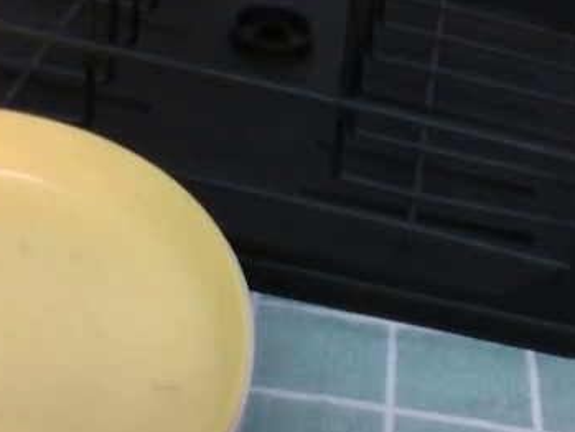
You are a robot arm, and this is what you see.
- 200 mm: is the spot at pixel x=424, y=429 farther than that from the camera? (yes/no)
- Yes
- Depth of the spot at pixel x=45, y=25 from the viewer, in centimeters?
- 45.8 cm
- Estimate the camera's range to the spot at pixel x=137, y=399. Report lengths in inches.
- 10.9 in
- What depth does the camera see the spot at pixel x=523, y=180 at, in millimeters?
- 407 mm
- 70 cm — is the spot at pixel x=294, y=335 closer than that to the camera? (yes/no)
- Yes
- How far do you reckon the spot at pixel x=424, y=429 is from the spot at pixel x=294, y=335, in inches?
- 2.2 in
